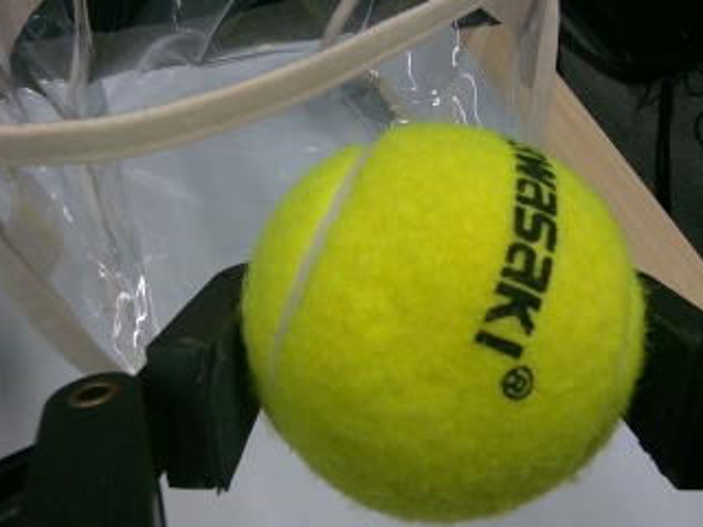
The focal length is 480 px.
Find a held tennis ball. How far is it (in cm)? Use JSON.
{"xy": [447, 319], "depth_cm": 6.0}
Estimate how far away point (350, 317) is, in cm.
6.2
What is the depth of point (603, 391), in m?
0.065
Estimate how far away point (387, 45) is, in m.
0.141
